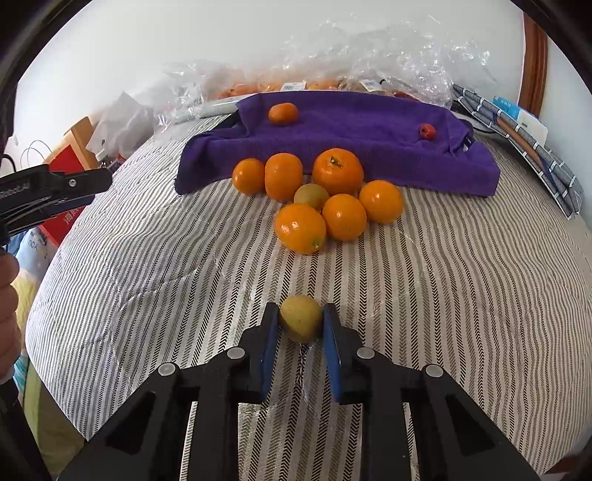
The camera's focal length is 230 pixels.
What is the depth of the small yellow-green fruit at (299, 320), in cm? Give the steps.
Physical size ≈ 2.5 cm
Edge pixels: (299, 342), (301, 294)
Apparent size = √((301 - 299)² + (342 - 294)²) = 48 px
Depth = focal length · physical size / apparent size = 230 · 2.5 / 48 = 12.0 cm
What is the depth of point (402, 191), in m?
0.190
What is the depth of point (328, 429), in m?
0.088
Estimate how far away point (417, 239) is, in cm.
15.5
